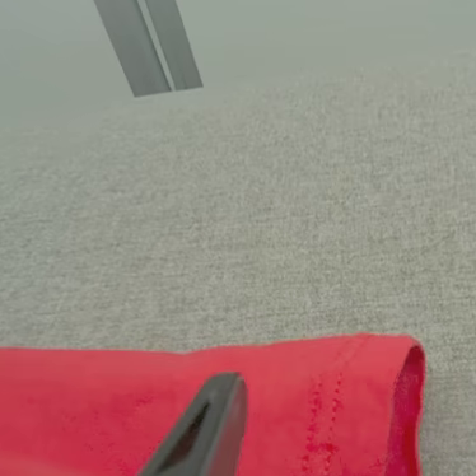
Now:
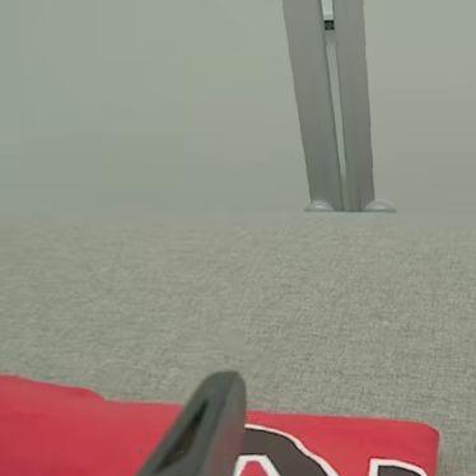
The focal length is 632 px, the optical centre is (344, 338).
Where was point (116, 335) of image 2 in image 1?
out of view
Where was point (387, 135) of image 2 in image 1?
[200, 19]
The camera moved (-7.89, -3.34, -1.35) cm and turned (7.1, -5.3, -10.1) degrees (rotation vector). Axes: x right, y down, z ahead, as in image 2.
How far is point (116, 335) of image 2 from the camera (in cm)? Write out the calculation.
Same point in image 1: out of view, so can't triangulate
Depth by eye ≈ 30.3 cm
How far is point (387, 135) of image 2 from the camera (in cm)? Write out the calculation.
Same point in image 1: (200, 19)
Lens distortion: small
Without the rotation = (200, 19) rotated by (-7.1, 5.3, 10.1) degrees = (314, 101)
Disparity in x = 314 - 387 = -73 px
Pixels from centre = 314 - 344 = -30 px
Depth = (focal length * move right - pixels from centre * move ahead) / disparity = (632 * (-7.89) - (-30) * (-1.35)) / (-73) = (-4986.48 - 40.5) / (-73) = -5026.98 / (-73) = 68.9 cm
